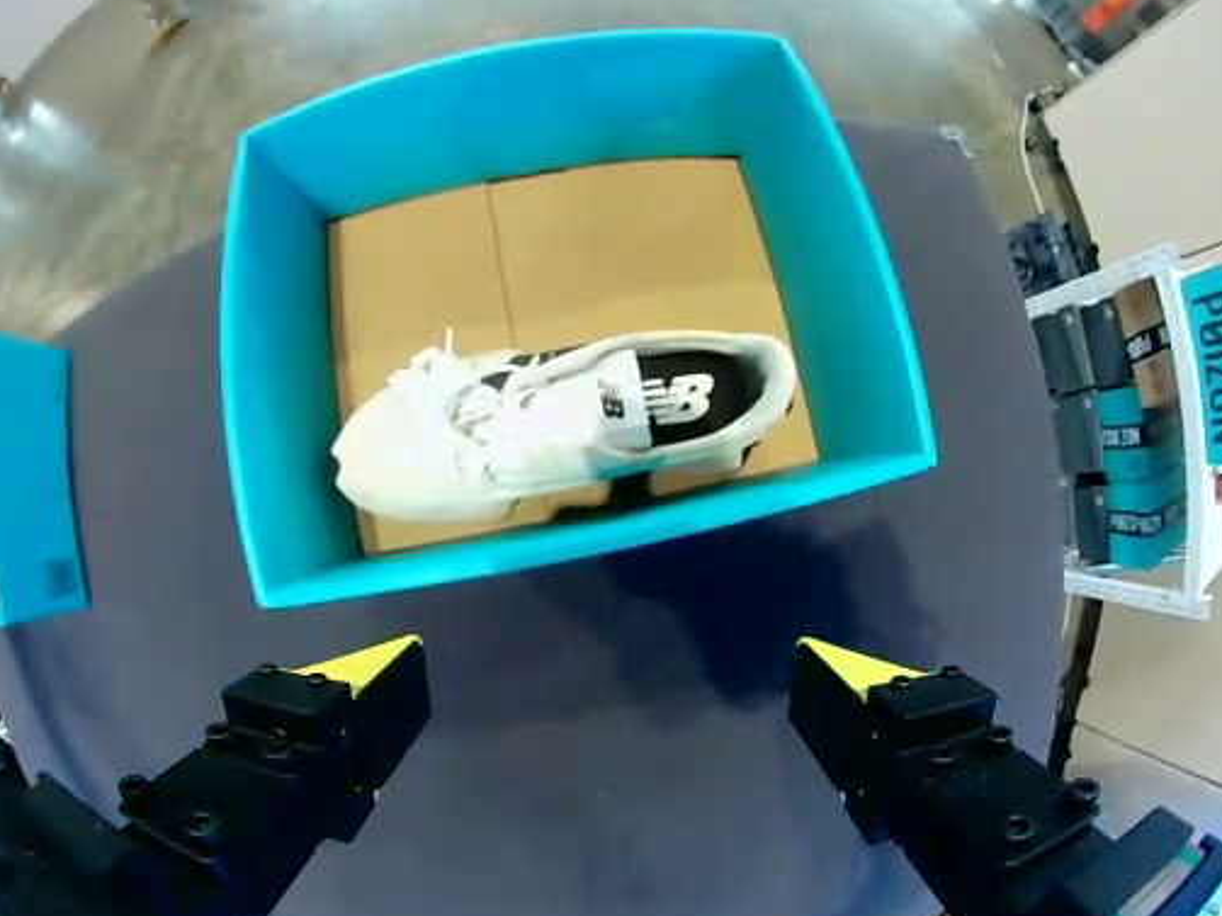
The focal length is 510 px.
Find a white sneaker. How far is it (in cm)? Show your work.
Location: (567, 419)
Edge pixels: (561, 351), (566, 497)
Size in the image = √((566 - 561)² + (497 - 351)²) = 146 px
True size ≈ 7.9 cm
Depth = focal length · true size / size in the image = 510 · 7.9 / 146 = 27.6 cm
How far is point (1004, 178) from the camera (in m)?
1.283
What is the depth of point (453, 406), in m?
0.274
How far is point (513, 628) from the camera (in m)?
0.360
